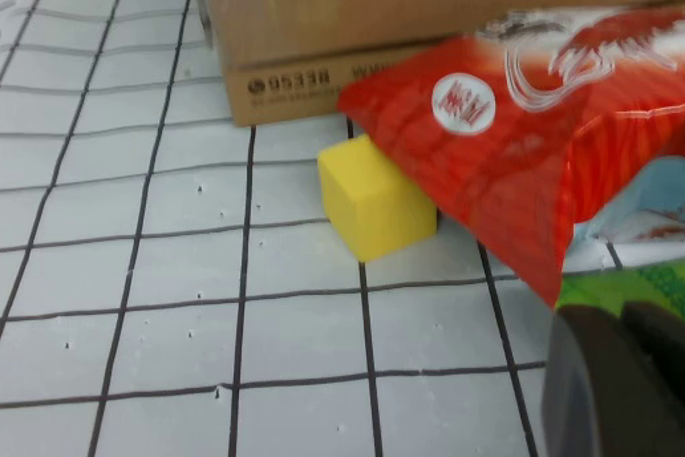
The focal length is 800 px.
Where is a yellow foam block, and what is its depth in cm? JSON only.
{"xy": [375, 199], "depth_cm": 30.8}
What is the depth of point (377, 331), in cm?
30.6
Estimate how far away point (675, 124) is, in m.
0.234
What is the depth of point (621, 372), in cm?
9.0
